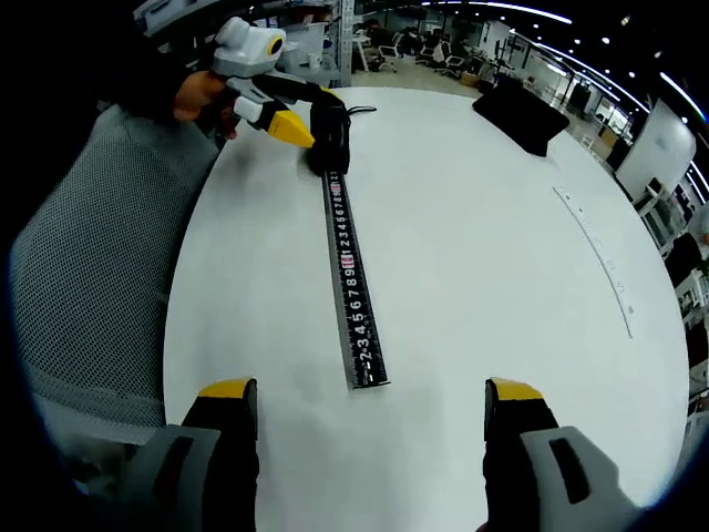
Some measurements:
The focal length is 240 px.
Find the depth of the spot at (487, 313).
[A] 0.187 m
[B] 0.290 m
A
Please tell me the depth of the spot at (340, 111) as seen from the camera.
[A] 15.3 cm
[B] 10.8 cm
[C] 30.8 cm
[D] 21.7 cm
D
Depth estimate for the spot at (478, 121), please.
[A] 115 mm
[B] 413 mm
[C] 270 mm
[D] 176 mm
B
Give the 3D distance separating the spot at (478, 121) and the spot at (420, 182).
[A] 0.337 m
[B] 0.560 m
A
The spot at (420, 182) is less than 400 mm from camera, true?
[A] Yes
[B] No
A
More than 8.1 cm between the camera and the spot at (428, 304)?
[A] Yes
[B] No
A
